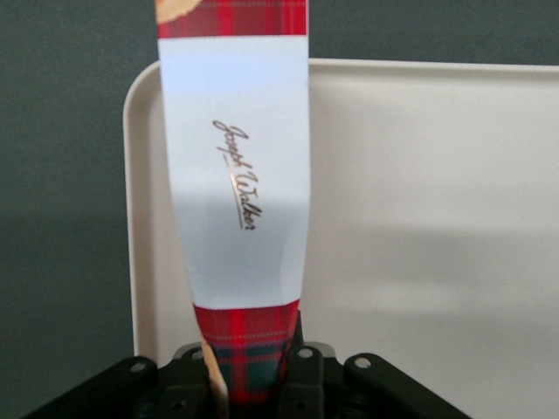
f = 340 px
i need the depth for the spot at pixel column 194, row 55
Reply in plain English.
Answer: The estimated depth of the spot at pixel column 194, row 55 from the camera is 89 millimetres.
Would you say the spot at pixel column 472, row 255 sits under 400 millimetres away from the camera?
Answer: Yes
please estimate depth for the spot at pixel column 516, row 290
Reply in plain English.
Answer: As far as I can tell, the spot at pixel column 516, row 290 is 210 millimetres from the camera.
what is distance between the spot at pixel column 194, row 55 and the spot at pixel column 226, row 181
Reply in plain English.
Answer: The segment joining the spot at pixel column 194, row 55 and the spot at pixel column 226, row 181 has a length of 34 millimetres.
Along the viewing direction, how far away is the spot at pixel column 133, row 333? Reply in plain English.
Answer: The range from the camera to the spot at pixel column 133, row 333 is 219 millimetres.
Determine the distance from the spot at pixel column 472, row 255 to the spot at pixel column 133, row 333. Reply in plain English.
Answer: The vector from the spot at pixel column 472, row 255 to the spot at pixel column 133, row 333 has a length of 220 millimetres.
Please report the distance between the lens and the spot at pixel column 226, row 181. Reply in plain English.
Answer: From the lens, the spot at pixel column 226, row 181 is about 97 millimetres away.
